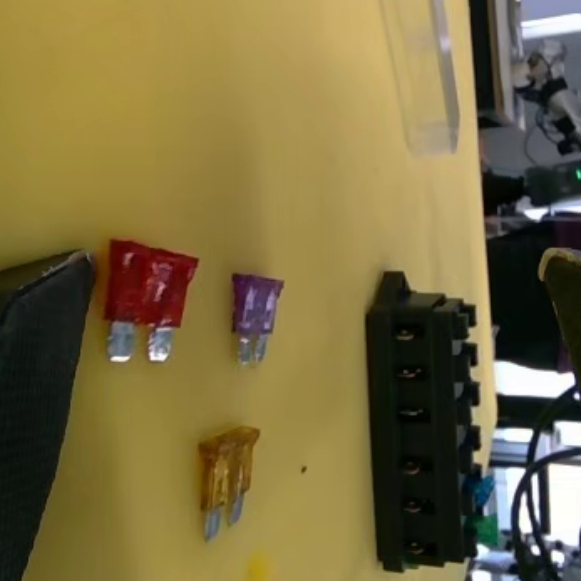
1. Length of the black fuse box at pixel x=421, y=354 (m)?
0.094 m
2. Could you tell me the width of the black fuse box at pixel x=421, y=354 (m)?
0.035 m
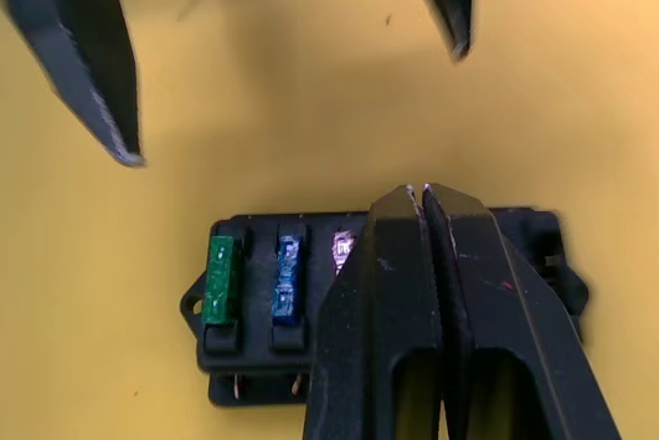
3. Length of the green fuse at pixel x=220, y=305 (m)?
0.021 m
